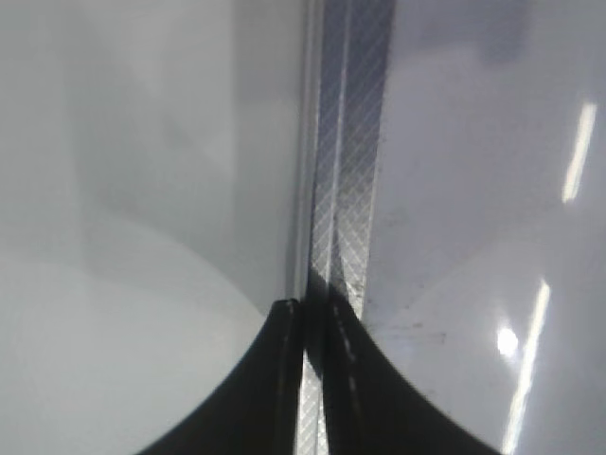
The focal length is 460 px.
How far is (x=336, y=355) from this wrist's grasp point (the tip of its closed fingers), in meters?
0.031

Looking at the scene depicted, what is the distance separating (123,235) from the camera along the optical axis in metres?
0.111

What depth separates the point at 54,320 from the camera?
11.4 cm

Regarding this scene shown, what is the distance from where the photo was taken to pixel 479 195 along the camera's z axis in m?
0.127

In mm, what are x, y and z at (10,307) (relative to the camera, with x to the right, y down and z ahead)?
(-69, 22, 111)

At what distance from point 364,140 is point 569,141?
0.191ft

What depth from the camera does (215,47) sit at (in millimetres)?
100

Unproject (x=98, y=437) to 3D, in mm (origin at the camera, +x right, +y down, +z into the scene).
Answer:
(-56, 62, 129)

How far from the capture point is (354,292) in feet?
0.411

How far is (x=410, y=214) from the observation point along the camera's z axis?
12.5 centimetres

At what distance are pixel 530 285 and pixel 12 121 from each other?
0.141 m

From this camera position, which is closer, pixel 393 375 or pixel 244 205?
pixel 393 375

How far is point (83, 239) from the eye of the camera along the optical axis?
0.109 meters

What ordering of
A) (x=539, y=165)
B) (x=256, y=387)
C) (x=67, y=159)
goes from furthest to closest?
(x=539, y=165) > (x=67, y=159) > (x=256, y=387)

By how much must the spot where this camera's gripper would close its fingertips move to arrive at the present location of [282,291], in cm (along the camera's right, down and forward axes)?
(-0.8, -1.0, 0.5)

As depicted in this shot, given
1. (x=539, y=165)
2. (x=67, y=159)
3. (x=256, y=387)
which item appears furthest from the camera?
(x=539, y=165)

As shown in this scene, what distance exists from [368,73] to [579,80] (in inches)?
2.25

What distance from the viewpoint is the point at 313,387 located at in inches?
5.08

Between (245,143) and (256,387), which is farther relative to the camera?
(245,143)

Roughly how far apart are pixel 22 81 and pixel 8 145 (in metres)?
0.014

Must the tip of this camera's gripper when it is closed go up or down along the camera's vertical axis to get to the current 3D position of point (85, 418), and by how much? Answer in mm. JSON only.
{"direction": "down", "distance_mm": 24}

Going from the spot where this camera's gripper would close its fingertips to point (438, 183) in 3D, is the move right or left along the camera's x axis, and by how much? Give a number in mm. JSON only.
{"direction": "right", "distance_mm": 34}

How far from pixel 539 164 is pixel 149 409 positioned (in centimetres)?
12.6

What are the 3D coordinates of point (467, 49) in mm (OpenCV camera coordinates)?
(40, -39, 114)

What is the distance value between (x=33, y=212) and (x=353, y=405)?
0.263 feet

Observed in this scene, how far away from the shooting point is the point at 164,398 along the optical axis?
12.9 cm
